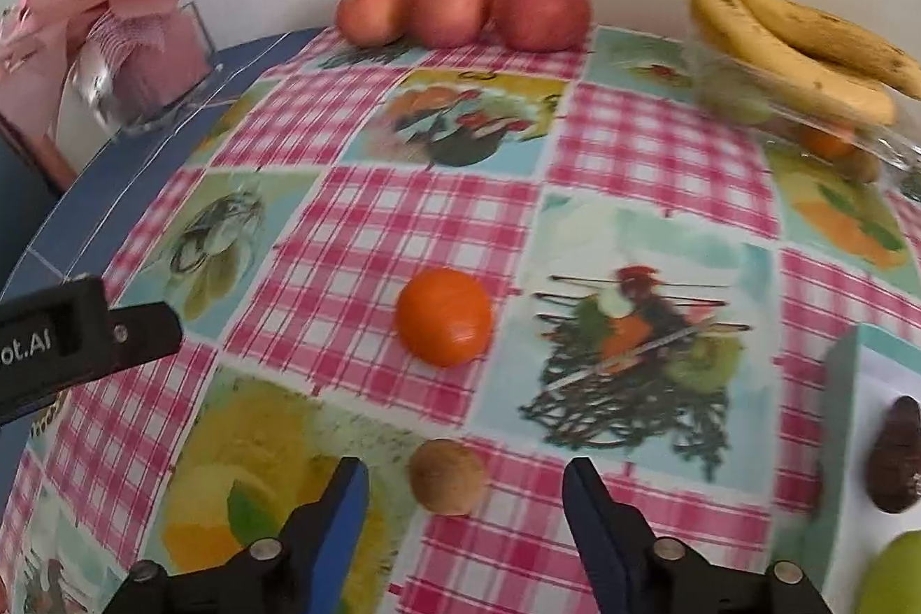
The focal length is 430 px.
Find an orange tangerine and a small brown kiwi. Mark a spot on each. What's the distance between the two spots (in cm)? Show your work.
Orange tangerine: pixel (443, 326), depth ≈ 14.2 cm
Small brown kiwi: pixel (448, 477), depth ≈ 12.4 cm
Difference across the image ≈ 4.6 cm
Depth difference = 14.2 − 12.4 = 1.8 cm
Distance = √(difference across the image² + depth difference²) = √(4.6² + 1.8²) = 4.9 cm
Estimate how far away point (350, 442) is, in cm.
15.4
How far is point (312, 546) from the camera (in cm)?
7.5
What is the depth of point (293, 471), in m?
0.152
